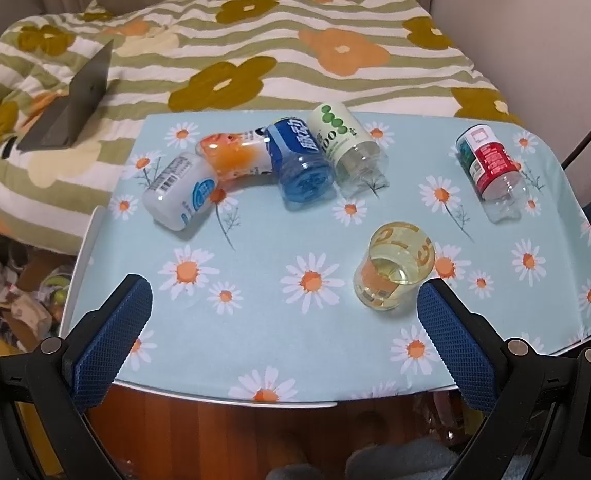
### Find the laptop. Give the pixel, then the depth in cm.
(75,100), 58.3 cm

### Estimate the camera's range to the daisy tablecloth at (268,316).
Close to 31.1 cm.

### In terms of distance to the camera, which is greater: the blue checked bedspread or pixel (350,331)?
I don't see the blue checked bedspread anywhere in the frame.

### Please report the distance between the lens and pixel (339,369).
Approximately 28.5 cm.

